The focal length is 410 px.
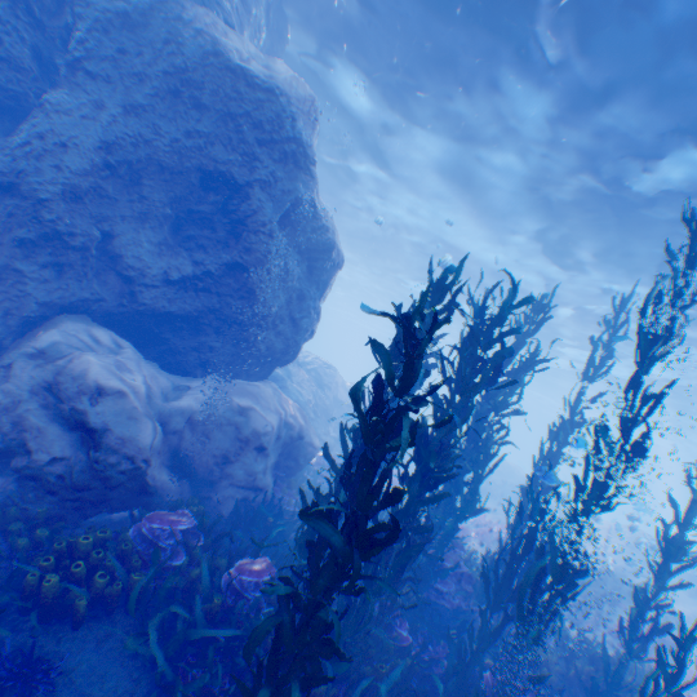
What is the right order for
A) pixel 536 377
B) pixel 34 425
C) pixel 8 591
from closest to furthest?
1. pixel 8 591
2. pixel 34 425
3. pixel 536 377

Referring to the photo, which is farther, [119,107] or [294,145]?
[294,145]

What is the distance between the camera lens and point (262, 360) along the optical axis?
1103 cm

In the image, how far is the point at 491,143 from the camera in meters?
12.9

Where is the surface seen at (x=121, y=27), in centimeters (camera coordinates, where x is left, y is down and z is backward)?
(418, -593, -816)

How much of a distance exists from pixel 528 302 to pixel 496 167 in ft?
32.1

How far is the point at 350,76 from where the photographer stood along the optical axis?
43.1ft

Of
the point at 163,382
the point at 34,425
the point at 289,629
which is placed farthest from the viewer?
the point at 163,382

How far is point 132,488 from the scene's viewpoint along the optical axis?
6.97 m

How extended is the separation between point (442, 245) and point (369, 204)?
4.52 meters

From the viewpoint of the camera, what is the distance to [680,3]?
7.06 metres

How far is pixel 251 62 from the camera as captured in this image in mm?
8637

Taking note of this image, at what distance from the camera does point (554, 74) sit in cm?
953

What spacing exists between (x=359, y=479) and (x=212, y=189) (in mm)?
7489

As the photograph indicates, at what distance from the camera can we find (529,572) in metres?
5.33

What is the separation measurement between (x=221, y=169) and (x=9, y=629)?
822cm

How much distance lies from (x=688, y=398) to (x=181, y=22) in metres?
35.3

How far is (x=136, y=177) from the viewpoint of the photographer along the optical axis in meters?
8.51

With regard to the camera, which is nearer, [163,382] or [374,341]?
[374,341]

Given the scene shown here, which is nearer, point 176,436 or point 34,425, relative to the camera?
point 34,425

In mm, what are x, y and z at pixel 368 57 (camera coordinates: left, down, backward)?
(-601, -8156, -11960)

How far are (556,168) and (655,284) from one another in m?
8.68

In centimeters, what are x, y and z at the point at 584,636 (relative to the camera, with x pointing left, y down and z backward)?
(-593, 726, -978)
